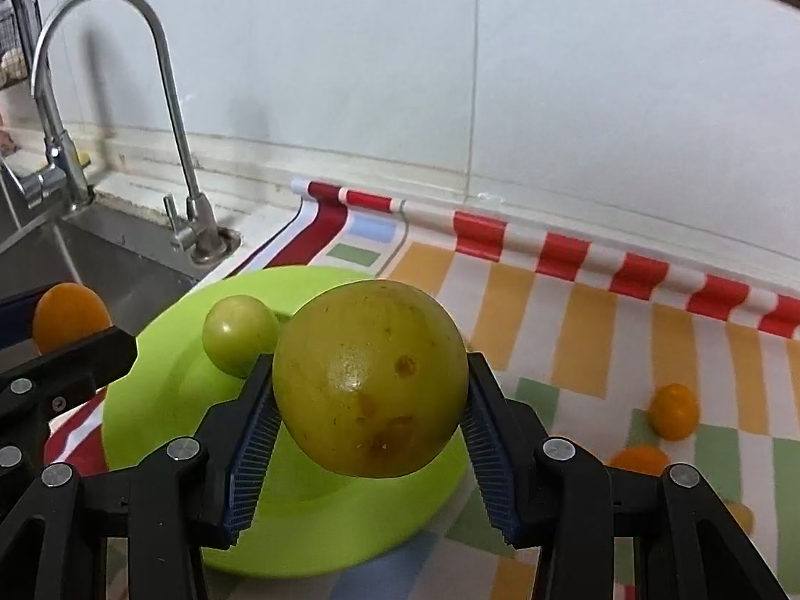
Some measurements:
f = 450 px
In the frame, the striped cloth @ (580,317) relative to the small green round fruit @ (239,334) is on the right.
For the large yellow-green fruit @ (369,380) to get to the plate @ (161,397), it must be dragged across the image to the left.
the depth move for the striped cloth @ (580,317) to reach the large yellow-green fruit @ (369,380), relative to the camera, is closer
